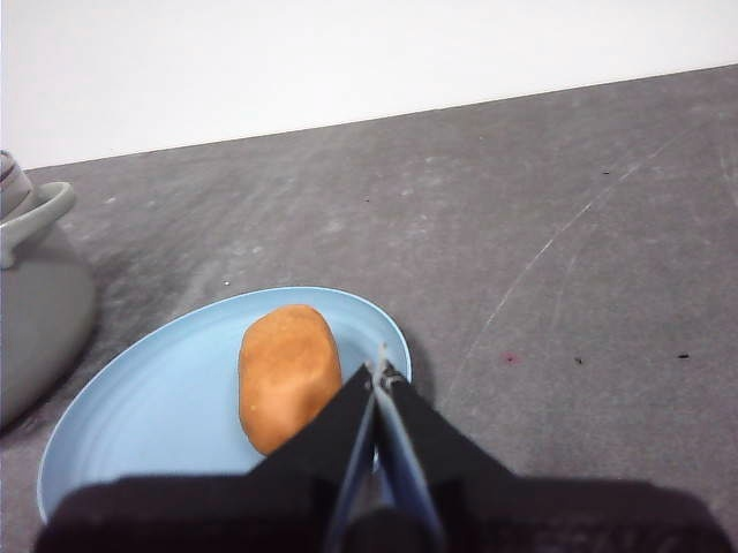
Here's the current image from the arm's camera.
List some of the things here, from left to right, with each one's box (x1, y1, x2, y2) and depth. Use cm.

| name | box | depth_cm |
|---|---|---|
| gray pot | [0, 152, 96, 426] | 33.2 |
| light blue plate | [37, 287, 412, 521] | 31.9 |
| orange sweet potato | [239, 305, 341, 454] | 24.5 |

